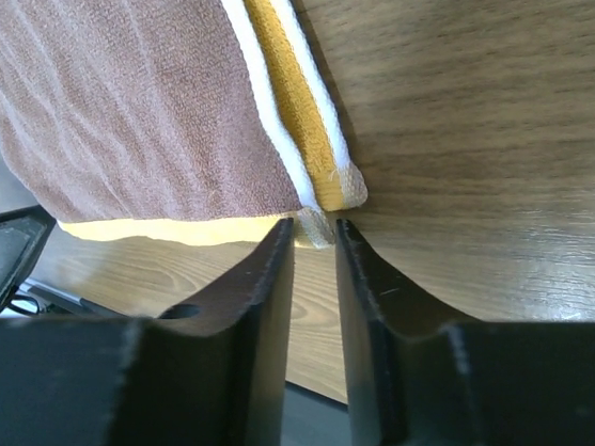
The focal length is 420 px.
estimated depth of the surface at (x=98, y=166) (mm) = 245
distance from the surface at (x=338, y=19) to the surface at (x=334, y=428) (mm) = 225
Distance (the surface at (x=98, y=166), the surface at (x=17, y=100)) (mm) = 71
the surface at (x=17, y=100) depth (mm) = 259
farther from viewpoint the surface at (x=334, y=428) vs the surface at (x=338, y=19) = surface at (x=334, y=428)
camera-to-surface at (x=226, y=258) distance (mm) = 226
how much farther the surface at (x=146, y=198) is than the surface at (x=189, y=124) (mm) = 54
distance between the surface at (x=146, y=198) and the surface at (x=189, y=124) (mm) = 71
